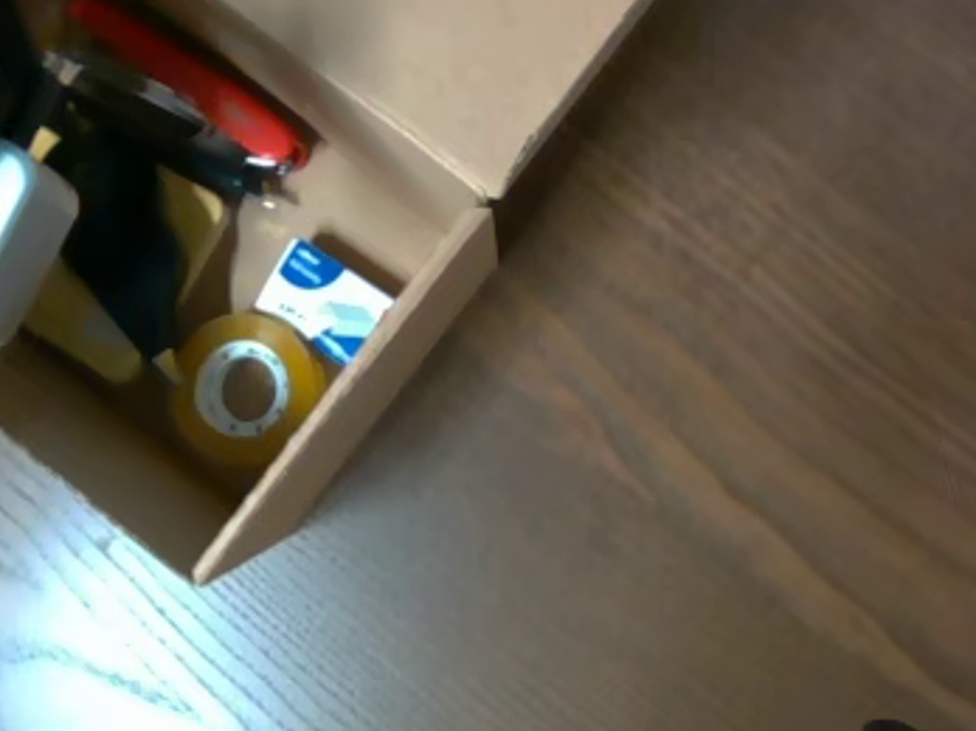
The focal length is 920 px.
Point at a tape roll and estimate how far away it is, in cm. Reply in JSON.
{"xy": [246, 344], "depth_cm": 33.4}
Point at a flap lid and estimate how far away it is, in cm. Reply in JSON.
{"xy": [465, 43], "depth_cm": 23.5}
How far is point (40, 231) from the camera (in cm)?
19.0
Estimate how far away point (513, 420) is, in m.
0.341
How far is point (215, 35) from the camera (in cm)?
30.7
